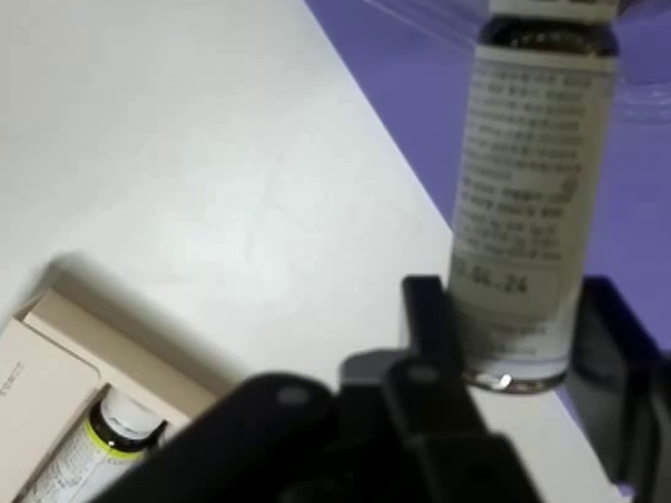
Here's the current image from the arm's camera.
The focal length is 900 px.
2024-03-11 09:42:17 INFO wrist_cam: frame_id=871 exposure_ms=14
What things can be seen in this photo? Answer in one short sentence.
There are two small labelled bottles, a pale box, a black gripper, and a white and purple surface.
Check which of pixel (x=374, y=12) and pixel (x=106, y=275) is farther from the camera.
That would be pixel (x=106, y=275).
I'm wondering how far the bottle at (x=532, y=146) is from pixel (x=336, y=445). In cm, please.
roughly 6.0cm
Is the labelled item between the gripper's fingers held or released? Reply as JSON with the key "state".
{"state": "held"}
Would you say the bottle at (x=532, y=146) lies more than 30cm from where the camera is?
no
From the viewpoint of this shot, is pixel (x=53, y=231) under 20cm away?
no
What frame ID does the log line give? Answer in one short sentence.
The frame ID in the log line is 871.
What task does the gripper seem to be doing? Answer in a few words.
Moving a small bottle
